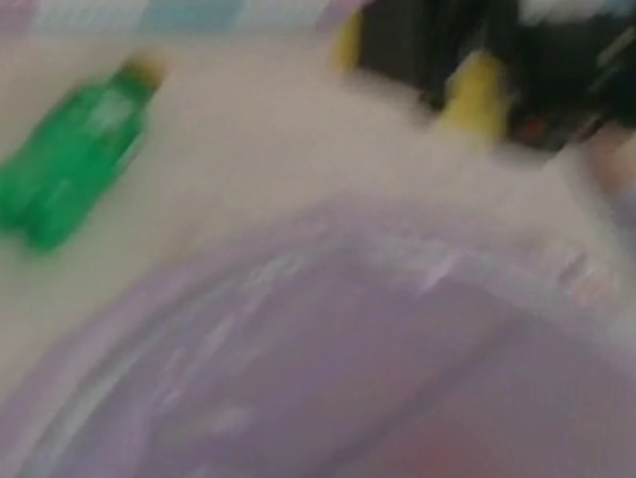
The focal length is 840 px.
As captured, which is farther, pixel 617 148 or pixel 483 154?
pixel 617 148

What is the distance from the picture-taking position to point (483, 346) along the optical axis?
1.029ft

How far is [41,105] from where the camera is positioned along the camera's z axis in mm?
567

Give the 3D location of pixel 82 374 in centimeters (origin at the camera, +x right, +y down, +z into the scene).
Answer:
(-6.0, 3.4, 21.5)

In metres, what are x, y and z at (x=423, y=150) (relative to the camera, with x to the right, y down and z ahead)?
(0.089, -0.076, 0.712)

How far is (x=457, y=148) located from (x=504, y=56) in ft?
1.154

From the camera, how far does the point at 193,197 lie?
0.586m

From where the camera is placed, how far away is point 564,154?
793 mm

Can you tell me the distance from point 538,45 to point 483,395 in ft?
0.546

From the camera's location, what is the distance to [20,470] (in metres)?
0.198

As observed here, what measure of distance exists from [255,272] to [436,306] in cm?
7.4

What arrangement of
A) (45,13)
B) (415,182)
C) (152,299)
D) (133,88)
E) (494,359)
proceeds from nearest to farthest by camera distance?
(152,299), (494,359), (133,88), (45,13), (415,182)

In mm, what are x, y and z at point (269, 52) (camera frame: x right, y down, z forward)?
(-40, -156, 687)

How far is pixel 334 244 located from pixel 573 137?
0.198 m

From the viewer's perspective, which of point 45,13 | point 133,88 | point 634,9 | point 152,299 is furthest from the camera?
point 45,13

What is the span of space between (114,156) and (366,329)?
0.274 meters

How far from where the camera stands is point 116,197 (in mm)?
559

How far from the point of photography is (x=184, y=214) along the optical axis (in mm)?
577

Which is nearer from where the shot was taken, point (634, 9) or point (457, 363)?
point (457, 363)

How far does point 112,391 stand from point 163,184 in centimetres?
36.3

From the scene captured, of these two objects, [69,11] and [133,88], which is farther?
[69,11]

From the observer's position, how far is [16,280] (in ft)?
1.649

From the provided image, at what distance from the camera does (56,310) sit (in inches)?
19.91
